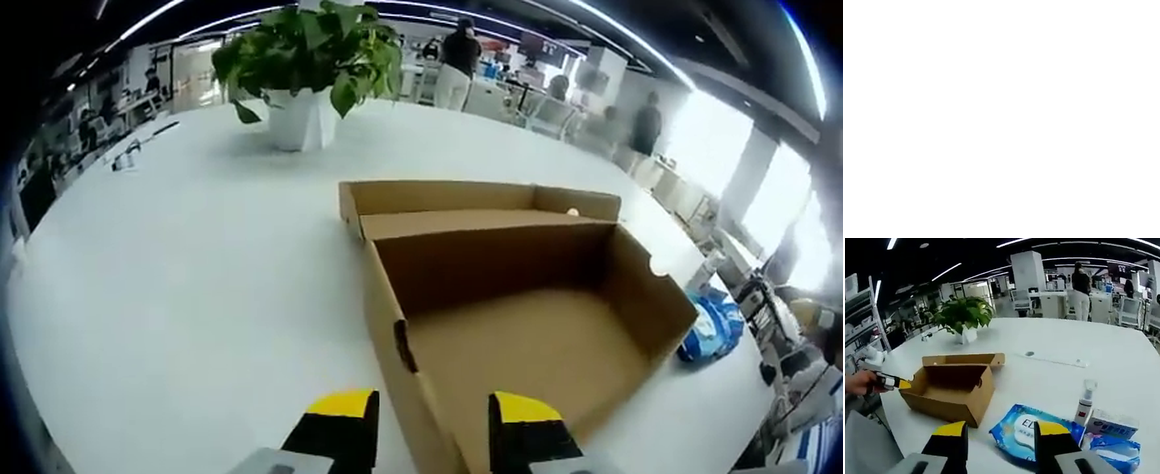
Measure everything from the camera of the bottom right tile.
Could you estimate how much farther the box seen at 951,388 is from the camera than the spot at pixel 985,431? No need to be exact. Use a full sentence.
The range offset of the box seen at 951,388 beyond the spot at pixel 985,431 is 176 mm.

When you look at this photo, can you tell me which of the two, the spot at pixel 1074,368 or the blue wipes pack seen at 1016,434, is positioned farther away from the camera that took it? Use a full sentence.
Comparing how far the spot at pixel 1074,368 and the blue wipes pack seen at 1016,434 are from the camera, the farther is the spot at pixel 1074,368.

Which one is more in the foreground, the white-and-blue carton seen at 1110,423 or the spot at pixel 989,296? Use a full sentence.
When the white-and-blue carton seen at 1110,423 and the spot at pixel 989,296 are compared by distance to the camera, the closer is the white-and-blue carton seen at 1110,423.

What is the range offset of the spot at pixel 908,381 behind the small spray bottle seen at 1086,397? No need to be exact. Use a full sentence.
Subtracting the depth of the small spray bottle seen at 1086,397 from that of the spot at pixel 908,381 gives 189 mm.

